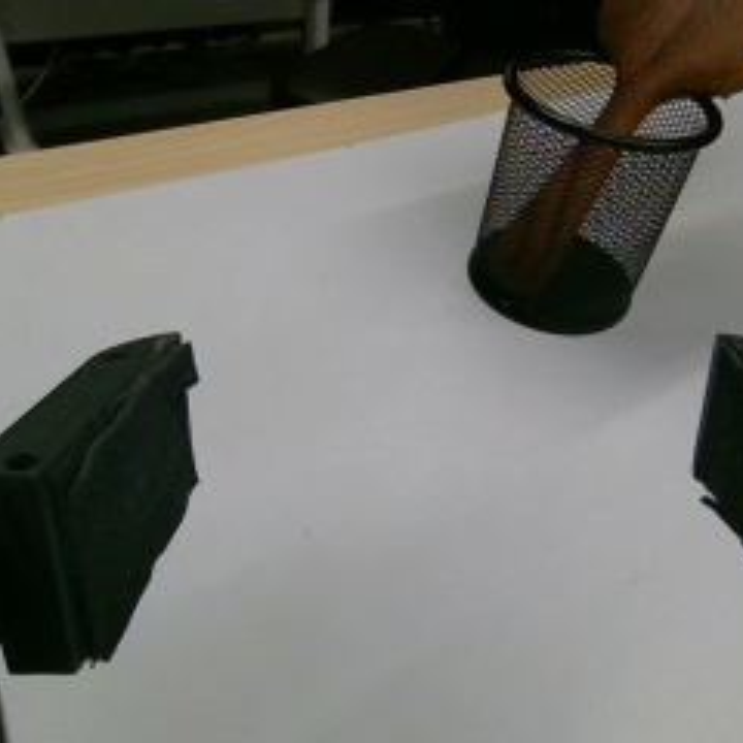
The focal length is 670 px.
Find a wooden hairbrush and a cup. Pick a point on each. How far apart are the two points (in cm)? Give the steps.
Wooden hairbrush: pixel (691, 47), depth ≈ 27.5 cm
Cup: pixel (586, 184), depth ≈ 26.3 cm
Gap across the image ≈ 7.6 cm
Depth gap = 27.5 − 26.3 = 1.2 cm
Distance = √(gap across the image² + depth gap²) = √(7.6² + 1.2²) = 7.7 cm
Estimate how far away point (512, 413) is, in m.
0.276
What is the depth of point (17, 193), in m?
0.374
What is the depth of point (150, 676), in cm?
18.7
